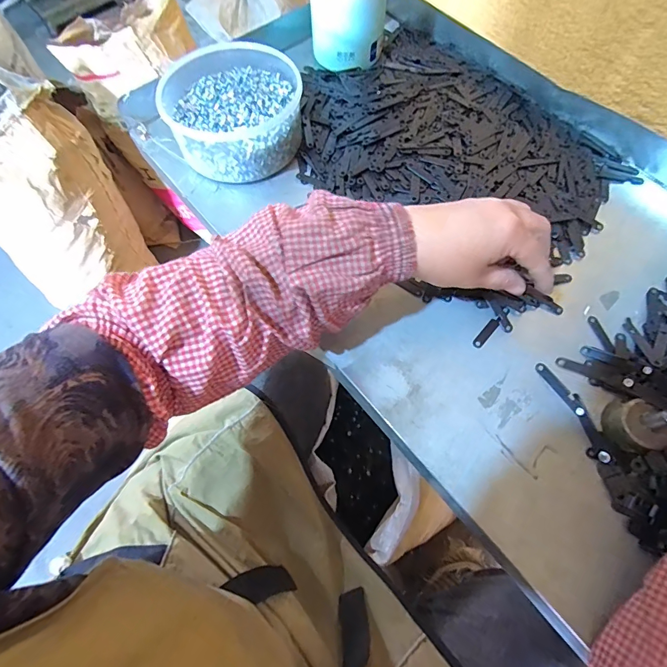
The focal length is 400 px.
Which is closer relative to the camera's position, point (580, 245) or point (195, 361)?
point (195, 361)

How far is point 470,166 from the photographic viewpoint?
414mm

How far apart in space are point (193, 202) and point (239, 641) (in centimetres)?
40.7

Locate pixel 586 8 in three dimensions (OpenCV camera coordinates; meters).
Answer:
(0.631, -0.812, 1.007)

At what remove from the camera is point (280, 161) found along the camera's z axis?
451 mm

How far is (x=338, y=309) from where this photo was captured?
30.1cm

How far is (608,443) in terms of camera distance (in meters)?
0.318

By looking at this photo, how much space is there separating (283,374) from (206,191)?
0.827 ft

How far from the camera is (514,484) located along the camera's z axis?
31.3 centimetres

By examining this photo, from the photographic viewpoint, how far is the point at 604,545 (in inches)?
11.54

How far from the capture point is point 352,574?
497 mm

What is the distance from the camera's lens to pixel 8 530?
0.607 feet

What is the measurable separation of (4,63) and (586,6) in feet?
4.933

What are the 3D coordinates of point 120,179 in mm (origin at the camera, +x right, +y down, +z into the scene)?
(-675, -488, 1280)

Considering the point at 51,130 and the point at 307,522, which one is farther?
the point at 51,130

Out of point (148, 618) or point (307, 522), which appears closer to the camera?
point (148, 618)

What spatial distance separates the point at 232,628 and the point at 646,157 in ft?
1.916

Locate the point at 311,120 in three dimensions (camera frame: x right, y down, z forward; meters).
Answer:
(-0.026, -0.256, 0.485)

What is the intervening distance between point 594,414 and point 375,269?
0.226 m

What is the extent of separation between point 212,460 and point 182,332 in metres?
0.269

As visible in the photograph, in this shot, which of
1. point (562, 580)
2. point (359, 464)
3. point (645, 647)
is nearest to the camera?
point (645, 647)

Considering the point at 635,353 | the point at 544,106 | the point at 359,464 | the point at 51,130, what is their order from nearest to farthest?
the point at 635,353
the point at 544,106
the point at 359,464
the point at 51,130

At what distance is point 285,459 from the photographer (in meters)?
0.506
